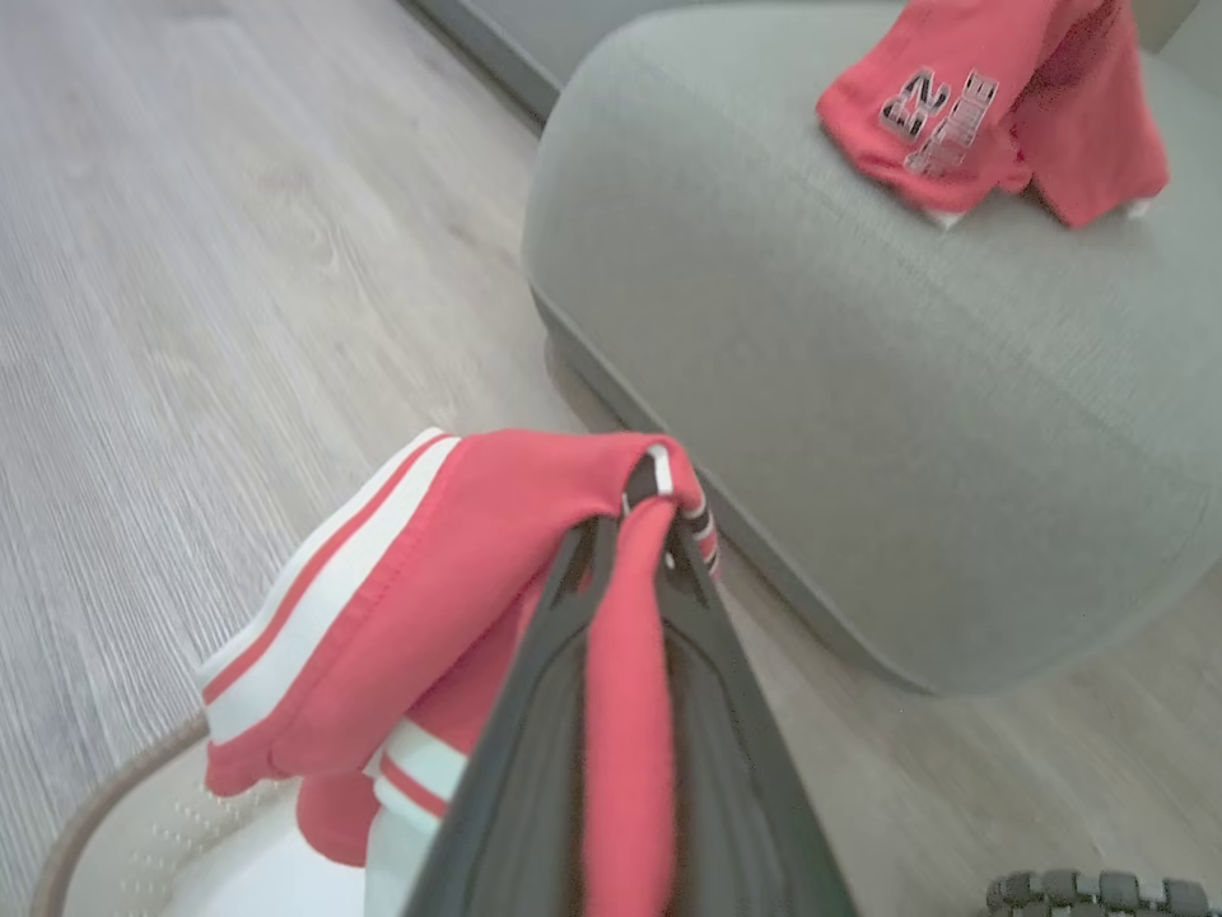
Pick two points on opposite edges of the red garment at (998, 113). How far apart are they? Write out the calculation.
True size ≈ 17.9 cm
Endpoints: (819, 113), (1148, 113)
Size in pixels = 1148 - 819 = 329 px
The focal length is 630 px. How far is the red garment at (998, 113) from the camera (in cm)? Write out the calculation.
Distance from the camera = focal length · true size / size in pixels = 630 · 17.9 / 329 = 34.3 cm
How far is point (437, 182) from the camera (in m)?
0.810
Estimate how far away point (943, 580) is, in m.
0.389
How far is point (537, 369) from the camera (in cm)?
67.1
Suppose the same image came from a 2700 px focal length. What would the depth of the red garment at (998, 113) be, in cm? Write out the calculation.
Distance from the camera = focal length · true size / size in pixels = 2700 · 17.9 / 329 = 146.9 cm
